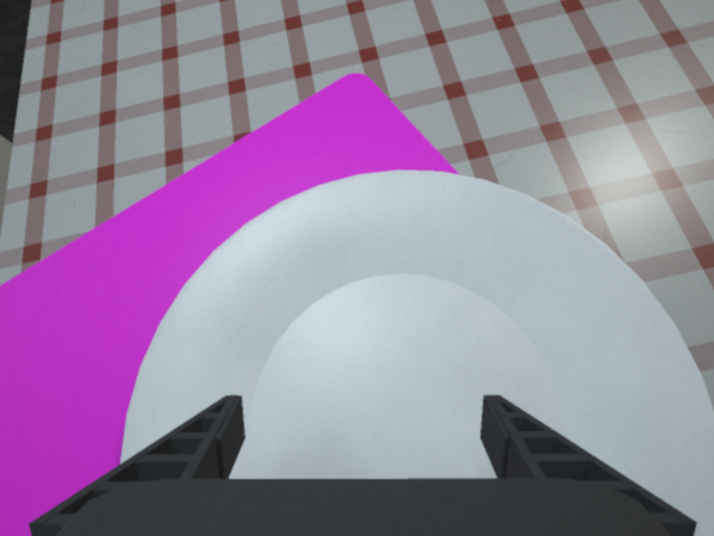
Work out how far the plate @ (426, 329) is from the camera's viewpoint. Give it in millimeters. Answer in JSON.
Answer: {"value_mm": 206}
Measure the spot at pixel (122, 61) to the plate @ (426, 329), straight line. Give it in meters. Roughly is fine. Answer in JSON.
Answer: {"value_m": 0.29}
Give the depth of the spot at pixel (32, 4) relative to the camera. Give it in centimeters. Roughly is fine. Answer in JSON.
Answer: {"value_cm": 34}
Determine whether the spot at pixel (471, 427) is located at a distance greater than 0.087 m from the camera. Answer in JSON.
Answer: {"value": true}
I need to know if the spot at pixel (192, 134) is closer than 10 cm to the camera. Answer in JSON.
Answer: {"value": false}
